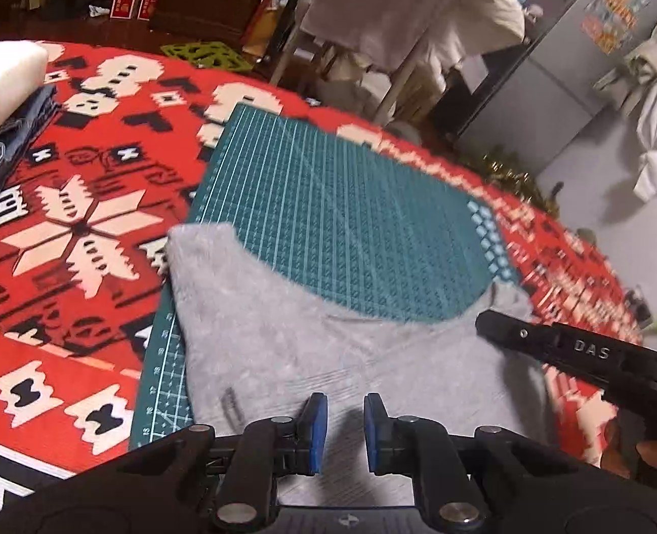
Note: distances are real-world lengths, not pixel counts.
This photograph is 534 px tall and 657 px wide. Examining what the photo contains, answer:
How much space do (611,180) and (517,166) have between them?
1.558ft

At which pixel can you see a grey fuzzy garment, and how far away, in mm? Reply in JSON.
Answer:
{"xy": [299, 337], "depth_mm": 185}

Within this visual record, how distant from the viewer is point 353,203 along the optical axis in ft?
0.989

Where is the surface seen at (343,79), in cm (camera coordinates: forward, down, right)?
(146.2, -80.3, 5.3)

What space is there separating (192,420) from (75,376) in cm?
6.2

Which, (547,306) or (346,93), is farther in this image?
(346,93)

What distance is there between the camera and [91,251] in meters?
0.184

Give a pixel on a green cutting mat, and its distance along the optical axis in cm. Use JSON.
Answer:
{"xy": [340, 215], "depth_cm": 28.5}

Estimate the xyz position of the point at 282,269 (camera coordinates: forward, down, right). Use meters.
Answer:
(0.231, 0.001, -0.028)

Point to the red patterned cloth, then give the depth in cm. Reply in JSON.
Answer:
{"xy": [72, 246], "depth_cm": 18.0}

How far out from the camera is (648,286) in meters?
1.085

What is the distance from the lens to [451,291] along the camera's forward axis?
0.288 meters

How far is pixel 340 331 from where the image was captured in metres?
0.204

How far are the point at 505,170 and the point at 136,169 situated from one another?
5.445ft

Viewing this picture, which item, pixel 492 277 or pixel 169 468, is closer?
pixel 169 468

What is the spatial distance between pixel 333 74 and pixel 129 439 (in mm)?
1732

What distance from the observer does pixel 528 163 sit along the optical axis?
1715mm

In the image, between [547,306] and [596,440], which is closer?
[596,440]

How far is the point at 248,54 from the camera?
1.472m

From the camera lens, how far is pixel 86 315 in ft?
0.535
